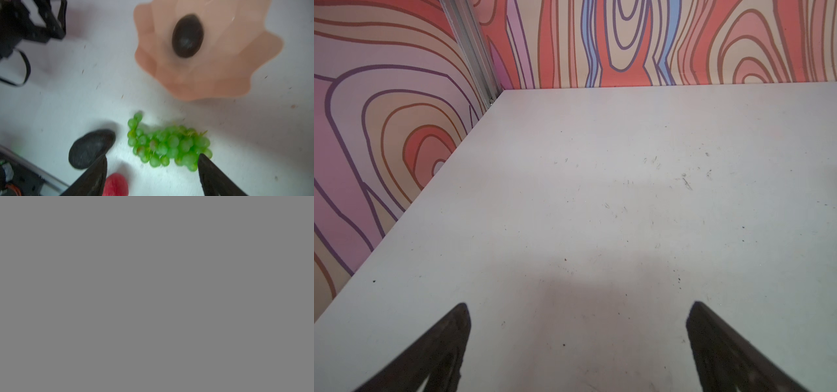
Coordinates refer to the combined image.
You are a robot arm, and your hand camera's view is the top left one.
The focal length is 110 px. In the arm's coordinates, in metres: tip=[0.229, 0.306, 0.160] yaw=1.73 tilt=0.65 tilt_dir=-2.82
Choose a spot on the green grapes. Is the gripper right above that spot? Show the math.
Green grapes: pixel (169, 144)
Going straight down, the gripper lands at: (159, 138)
Offset right in the image ≈ 0.018 m
Offset up in the image ≈ -0.007 m
Image right, in the arm's axes = (cos(yaw), sin(yaw)) = (cos(1.73), sin(1.73)) = (-0.159, 0.987)
Image up, in the arm's axes = (-sin(yaw), cos(yaw)) = (-0.987, -0.159)
Move = offset right × image right + offset up × image up = 0.018 × (-0.159, 0.987) + (-0.007) × (-0.987, -0.159) = (0.004, 0.019) m
Target = tip + move = (0.229, 0.306) + (0.004, 0.019) = (0.233, 0.325) m
Distance to move = √(0.004² + 0.019²) = 0.019 m
Lined up (within 0.02 m)? 0.019 < 0.02, so yes
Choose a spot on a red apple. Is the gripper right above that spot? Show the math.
Red apple: pixel (115, 184)
Going straight down, the gripper lands at: (159, 138)
Offset right in the image ≈ -0.082 m
Offset up in the image ≈ -0.083 m
Image right, in the arm's axes = (cos(yaw), sin(yaw)) = (cos(1.73), sin(1.73)) = (-0.159, 0.987)
Image up, in the arm's axes = (-sin(yaw), cos(yaw)) = (-0.987, -0.159)
Move = offset right × image right + offset up × image up = -0.082 × (-0.159, 0.987) + (-0.083) × (-0.987, -0.159) = (0.095, -0.068) m
Target = tip + move = (0.229, 0.306) + (0.095, -0.068) = (0.324, 0.238) m
Distance to move = √(0.095² + (-0.068)²) = 0.117 m
Lined up (within 0.02 m)? 0.117 ≥ 0.02, so no
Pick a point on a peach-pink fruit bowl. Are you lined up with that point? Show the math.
Peach-pink fruit bowl: pixel (237, 76)
Going straight down, the gripper lands at: (159, 138)
Offset right in the image ≈ 0.145 m
Offset up in the image ≈ 0.100 m
Image right, in the arm's axes = (cos(yaw), sin(yaw)) = (cos(1.73), sin(1.73)) = (-0.159, 0.987)
Image up, in the arm's axes = (-sin(yaw), cos(yaw)) = (-0.987, -0.159)
Move = offset right × image right + offset up × image up = 0.145 × (-0.159, 0.987) + 0.100 × (-0.987, -0.159) = (-0.122, 0.127) m
Target = tip + move = (0.229, 0.306) + (-0.122, 0.127) = (0.107, 0.433) m
Distance to move = √((-0.122)² + 0.127²) = 0.176 m
Lined up (within 0.02 m)? 0.176 ≥ 0.02, so no
